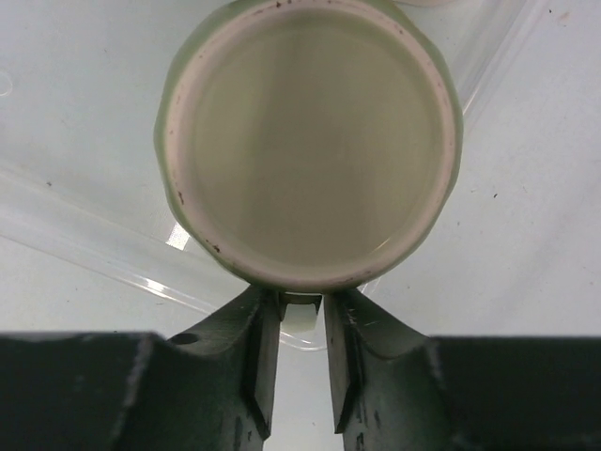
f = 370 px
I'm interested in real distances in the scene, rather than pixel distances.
Measured point to point, point (514, 191) and point (4, 301) are 276 mm apart.
Point (397, 123) lies at a distance from point (579, 303) of about 200 mm.
Looking at point (4, 301) and point (115, 64), the one further back is point (4, 301).
Given point (387, 368) and point (438, 150), the farther one from the lens is point (438, 150).
Relative to point (397, 123), point (579, 303) is further back by 122 mm.
As the crow flies, point (115, 64) to point (438, 150) is 147 mm.
